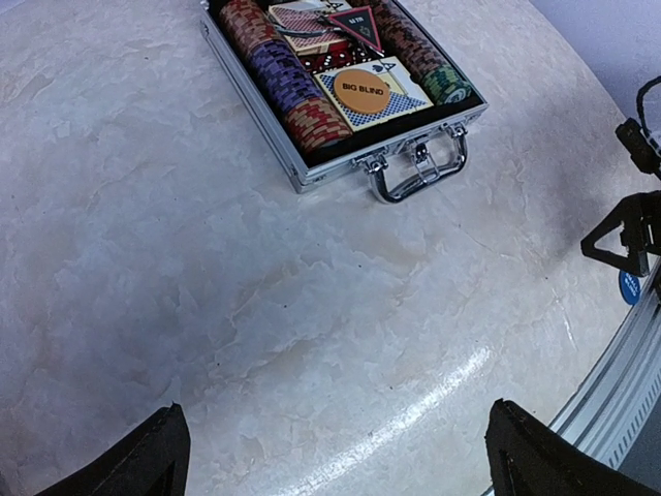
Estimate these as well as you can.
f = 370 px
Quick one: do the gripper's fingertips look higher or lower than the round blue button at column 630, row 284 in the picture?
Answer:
lower
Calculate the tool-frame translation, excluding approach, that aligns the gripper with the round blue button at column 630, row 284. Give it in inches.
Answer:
right: 14.3 in, down: 4.0 in
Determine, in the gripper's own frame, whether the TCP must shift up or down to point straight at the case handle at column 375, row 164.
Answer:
up
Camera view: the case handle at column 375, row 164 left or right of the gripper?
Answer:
right
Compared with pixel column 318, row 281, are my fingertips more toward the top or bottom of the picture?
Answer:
bottom
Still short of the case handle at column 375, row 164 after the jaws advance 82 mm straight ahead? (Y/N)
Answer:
Y
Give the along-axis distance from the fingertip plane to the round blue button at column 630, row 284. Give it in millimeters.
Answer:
220 mm
